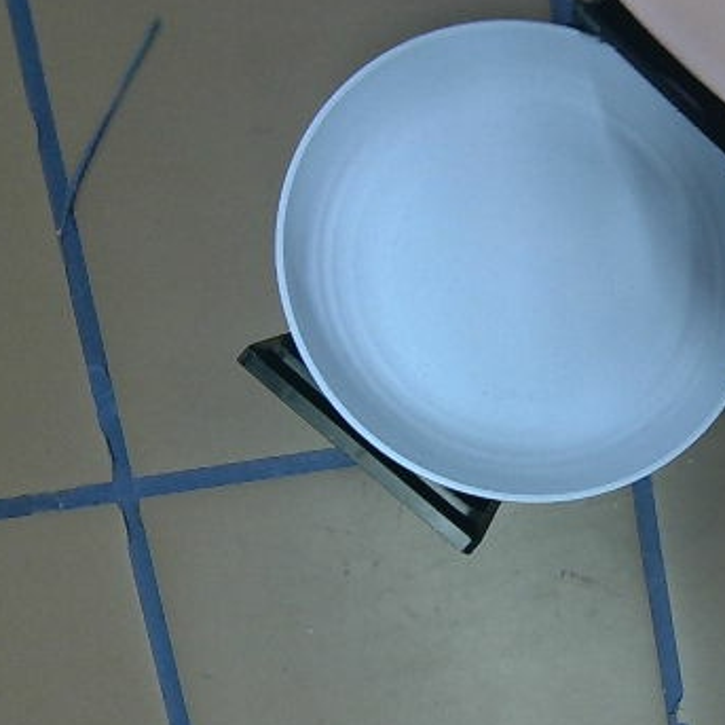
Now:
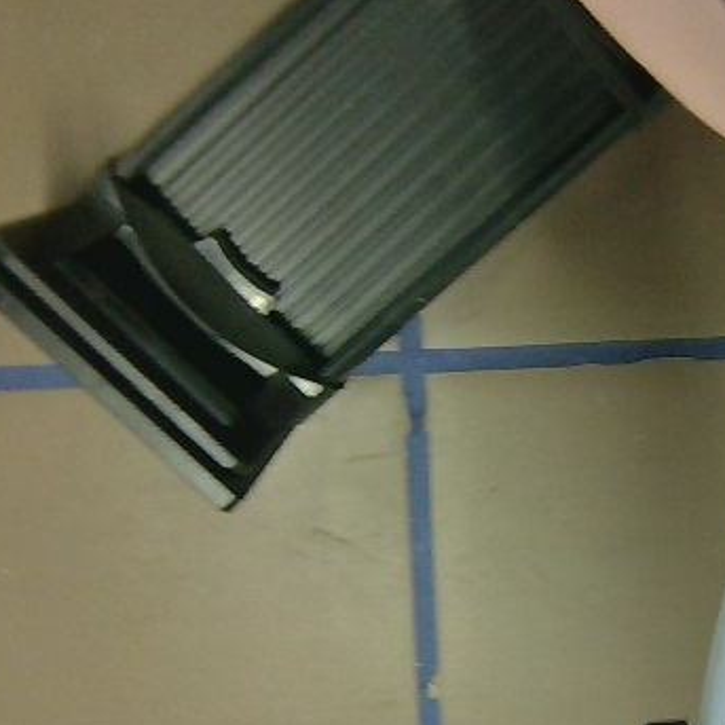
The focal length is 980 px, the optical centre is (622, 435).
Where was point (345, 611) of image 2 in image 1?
[595, 646]
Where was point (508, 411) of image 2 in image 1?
[718, 449]
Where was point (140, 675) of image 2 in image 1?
[427, 719]
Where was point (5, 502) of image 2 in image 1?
[315, 572]
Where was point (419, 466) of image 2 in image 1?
[647, 506]
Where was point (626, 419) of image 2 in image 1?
out of view
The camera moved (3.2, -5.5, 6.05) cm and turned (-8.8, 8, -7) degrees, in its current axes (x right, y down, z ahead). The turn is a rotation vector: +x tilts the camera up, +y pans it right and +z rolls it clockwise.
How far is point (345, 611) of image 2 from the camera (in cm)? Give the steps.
Match in image 1: (595, 646)
Lens distortion: small
With the camera's turn undone = (595, 646) rotated by (8.8, -8, 7) degrees = (442, 481)
Disparity in y = 481 - 611 = -130 px
Pixels from centre = 481 - 435 = 46 px
Depth = (focal length * move down - pixels from centre * move ahead) / disparity = (980 * (-5.5) - 46 * 6.05) / (-130) = (-5390 - 278.3) / (-130) = -5668.3 / (-130) = 43.6 cm
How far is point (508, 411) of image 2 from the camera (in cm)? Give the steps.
Match in image 1: (718, 449)
Lens distortion: small
With the camera's turn undone = (718, 449) rotated by (8.8, -8, 7) degrees = (588, 301)
Disparity in y = 301 - 411 = -110 px
Pixels from centre = 301 - 435 = -134 px
Depth = (focal length * move down - pixels from centre * move ahead) / disparity = (980 * (-5.5) - (-134) * 6.05) / (-110) = (-5390 - (-810.7)) / (-110) = -4579.3 / (-110) = 41.6 cm
